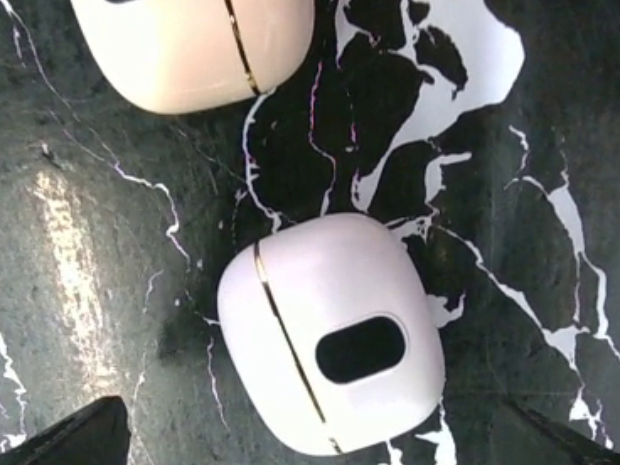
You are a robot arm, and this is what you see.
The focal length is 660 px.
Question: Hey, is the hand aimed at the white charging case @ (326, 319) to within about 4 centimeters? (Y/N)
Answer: Y

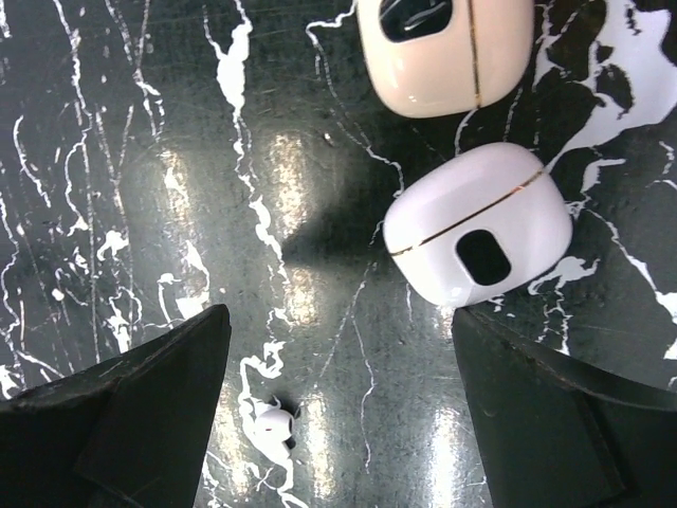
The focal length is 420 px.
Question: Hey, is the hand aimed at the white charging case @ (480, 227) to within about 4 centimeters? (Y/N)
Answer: N

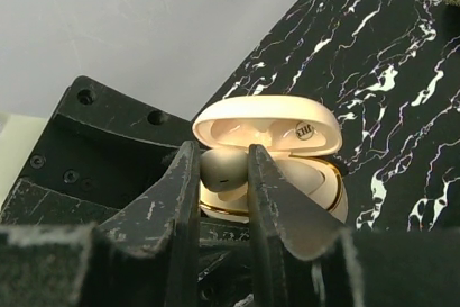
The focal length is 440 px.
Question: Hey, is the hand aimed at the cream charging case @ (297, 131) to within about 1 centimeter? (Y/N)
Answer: N

